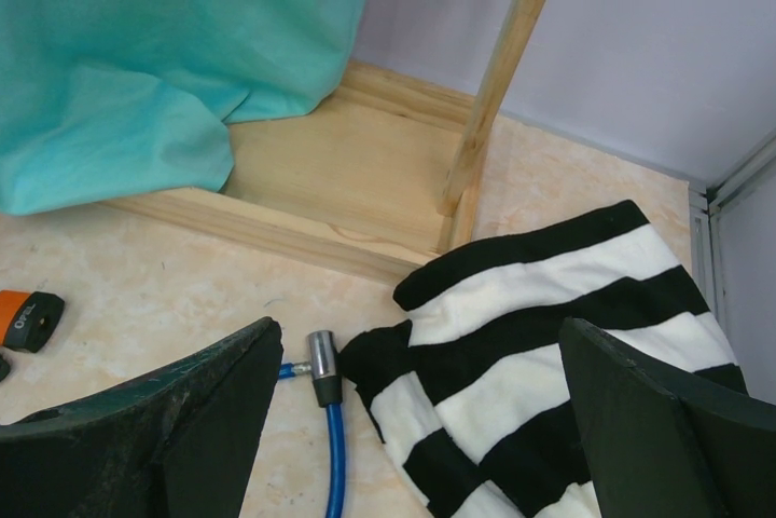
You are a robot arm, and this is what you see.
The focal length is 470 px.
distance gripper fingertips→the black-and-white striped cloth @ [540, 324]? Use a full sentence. Distance from the claw tips to the black-and-white striped cloth @ [540, 324] is estimated at 29.1cm.
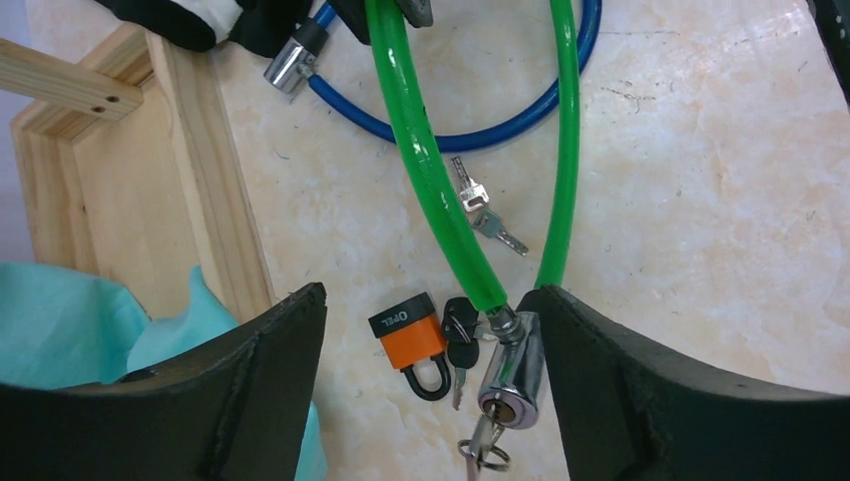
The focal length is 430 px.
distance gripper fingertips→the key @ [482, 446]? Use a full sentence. Distance from the claw tips to the key @ [482, 446] is estimated at 5.3cm.
